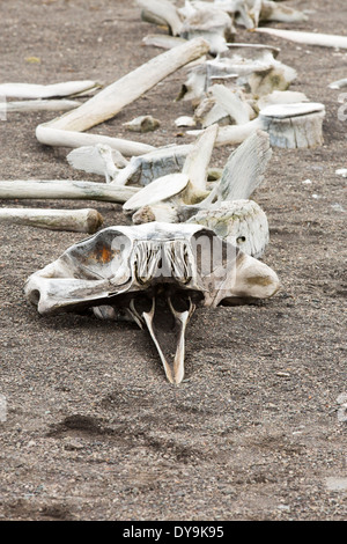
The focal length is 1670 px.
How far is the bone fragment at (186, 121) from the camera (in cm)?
1373.4
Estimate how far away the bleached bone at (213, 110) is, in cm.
1350.0
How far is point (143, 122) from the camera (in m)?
13.336
